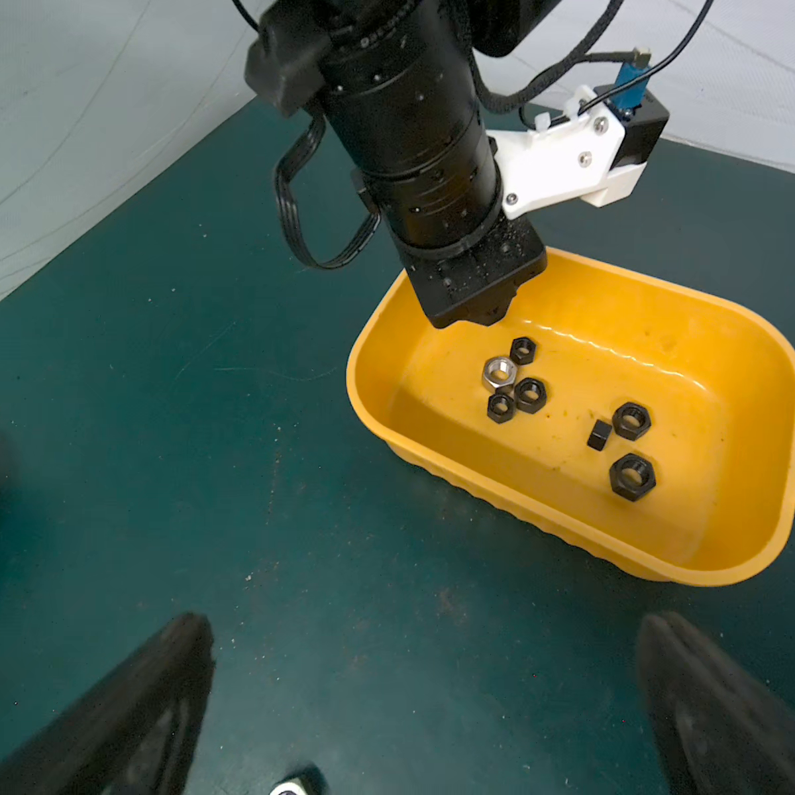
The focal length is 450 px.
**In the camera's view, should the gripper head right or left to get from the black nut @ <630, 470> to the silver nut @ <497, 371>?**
left

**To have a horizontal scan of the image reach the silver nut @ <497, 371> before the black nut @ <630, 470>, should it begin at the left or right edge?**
left

